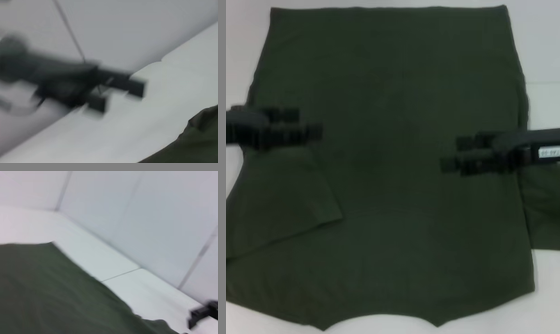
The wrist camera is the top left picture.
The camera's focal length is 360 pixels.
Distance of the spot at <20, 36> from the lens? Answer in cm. about 76.3 cm
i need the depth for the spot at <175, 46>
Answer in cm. about 90.4 cm
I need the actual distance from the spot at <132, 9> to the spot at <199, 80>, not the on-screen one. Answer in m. about 0.257 m
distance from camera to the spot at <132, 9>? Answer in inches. about 33.1 in
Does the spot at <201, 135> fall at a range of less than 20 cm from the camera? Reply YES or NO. NO
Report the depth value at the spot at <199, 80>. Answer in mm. about 680 mm
